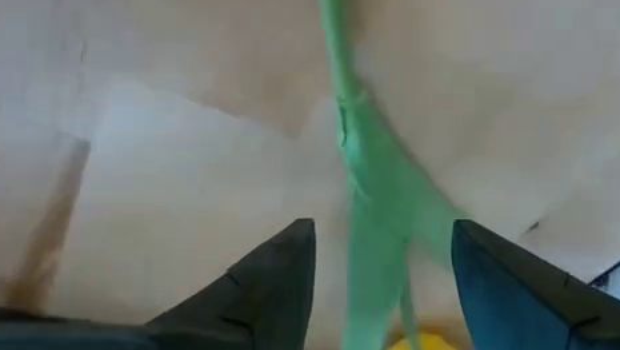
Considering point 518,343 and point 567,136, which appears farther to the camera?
point 567,136

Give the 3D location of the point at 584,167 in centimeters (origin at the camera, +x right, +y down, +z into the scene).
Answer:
(8.6, -0.2, 12.8)

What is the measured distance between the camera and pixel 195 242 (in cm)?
14.2

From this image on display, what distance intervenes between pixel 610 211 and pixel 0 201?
19.1 centimetres

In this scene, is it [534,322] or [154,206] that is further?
[154,206]

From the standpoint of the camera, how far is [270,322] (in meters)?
0.07

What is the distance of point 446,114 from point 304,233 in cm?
5.0

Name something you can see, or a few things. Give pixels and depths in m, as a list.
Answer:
- green stem (374, 223): 0.135 m

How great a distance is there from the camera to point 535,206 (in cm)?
13.9

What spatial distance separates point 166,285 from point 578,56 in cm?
14.6

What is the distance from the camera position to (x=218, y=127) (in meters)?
0.11

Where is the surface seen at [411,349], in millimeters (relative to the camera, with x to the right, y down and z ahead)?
(42, 71, 175)

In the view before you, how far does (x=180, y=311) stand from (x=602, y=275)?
0.18 m

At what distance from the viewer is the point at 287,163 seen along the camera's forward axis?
0.12 metres

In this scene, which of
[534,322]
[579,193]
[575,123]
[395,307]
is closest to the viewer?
[534,322]

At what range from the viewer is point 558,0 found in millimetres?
91

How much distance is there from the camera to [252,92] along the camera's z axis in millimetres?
105

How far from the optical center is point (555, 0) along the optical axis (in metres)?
0.09
